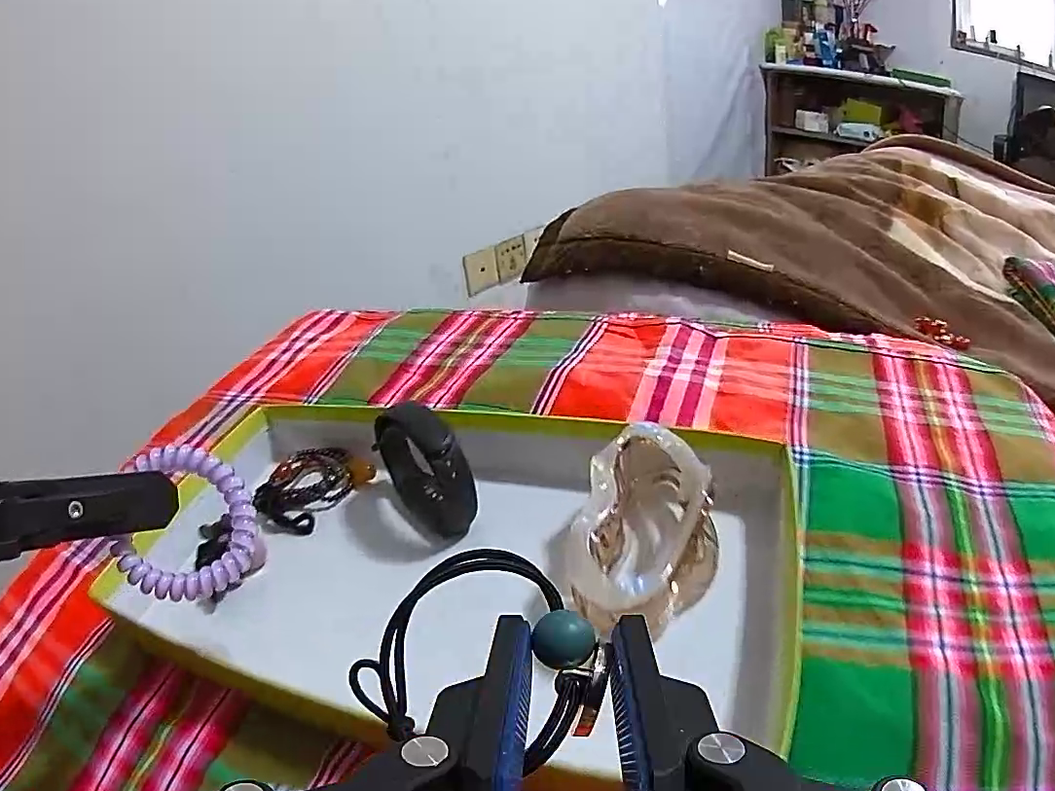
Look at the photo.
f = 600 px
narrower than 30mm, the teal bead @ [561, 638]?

Yep

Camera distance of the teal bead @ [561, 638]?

The camera is 0.123m from the teal bead @ [561, 638].

